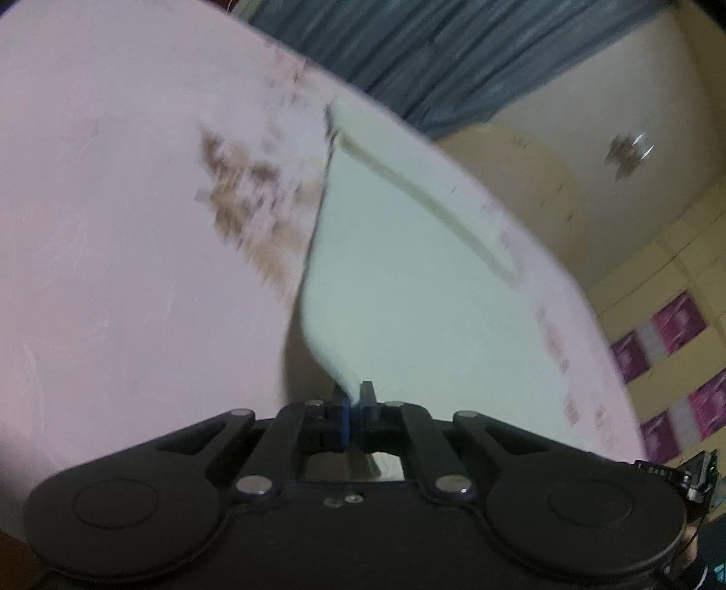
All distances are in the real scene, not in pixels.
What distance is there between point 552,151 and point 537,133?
approx. 0.17 meters
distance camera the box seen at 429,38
not in this picture
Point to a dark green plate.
no dark green plate in this image
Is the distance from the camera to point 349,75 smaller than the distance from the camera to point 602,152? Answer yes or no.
yes
